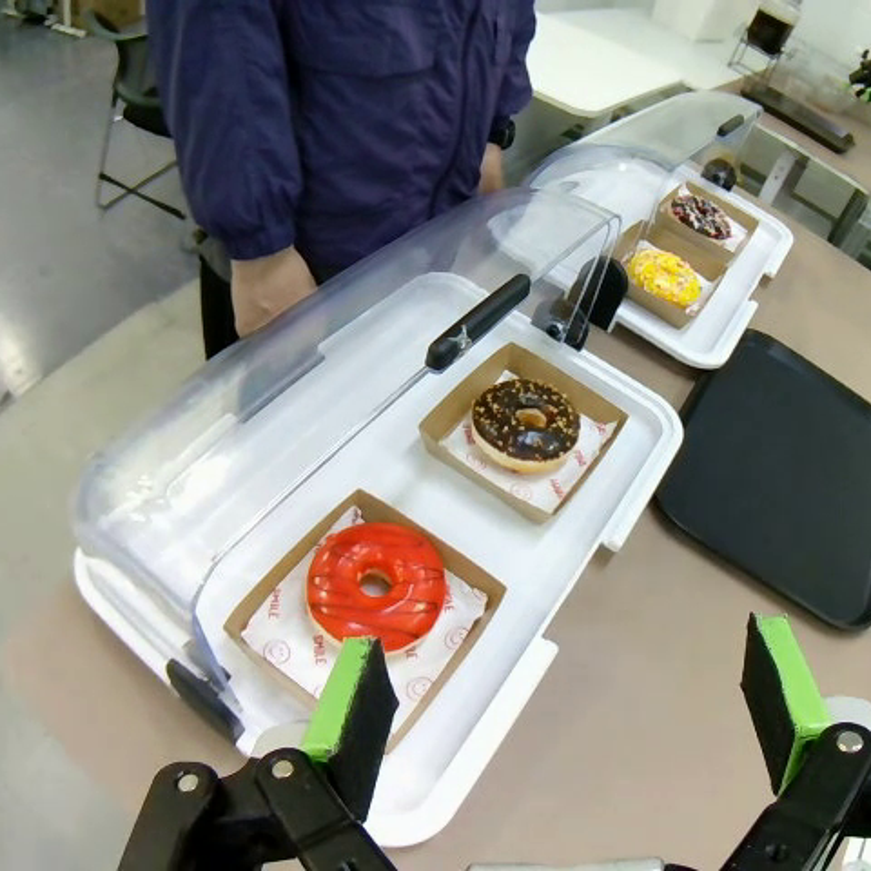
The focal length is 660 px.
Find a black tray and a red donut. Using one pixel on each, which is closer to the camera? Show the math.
Black tray: pixel (781, 481), depth ≈ 63.1 cm
Red donut: pixel (391, 552), depth ≈ 43.3 cm
Comparison: 43.3 < 63.1
Answer: red donut
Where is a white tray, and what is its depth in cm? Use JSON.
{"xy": [539, 561], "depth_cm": 49.4}
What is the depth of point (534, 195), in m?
0.510
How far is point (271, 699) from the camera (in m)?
0.368
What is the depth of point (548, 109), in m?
1.226
